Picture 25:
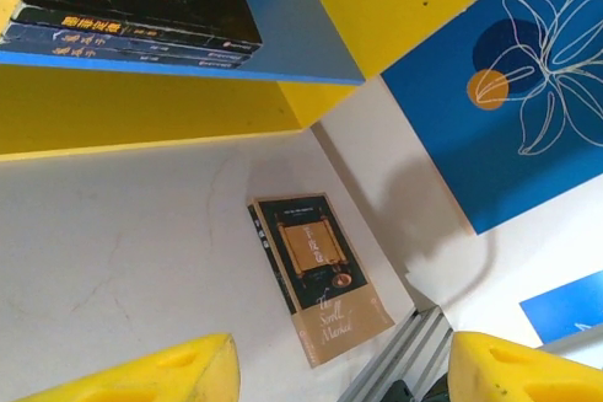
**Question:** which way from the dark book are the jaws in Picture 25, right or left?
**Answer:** right

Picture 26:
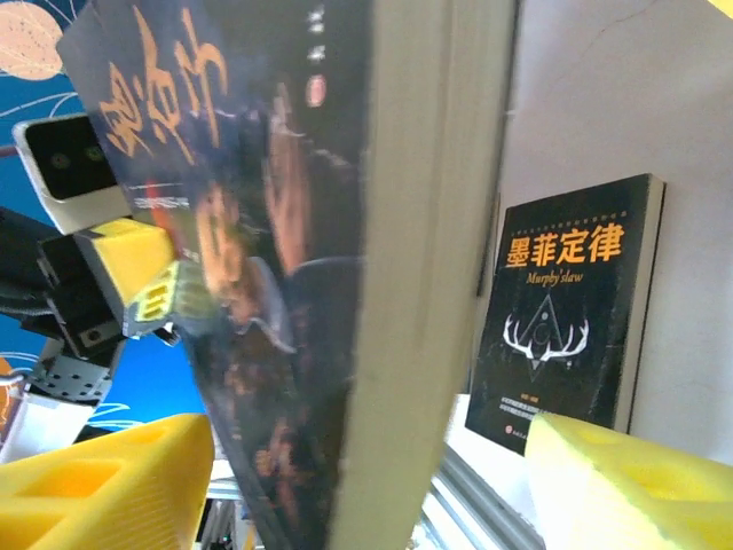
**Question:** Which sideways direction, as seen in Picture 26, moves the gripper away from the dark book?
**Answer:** left

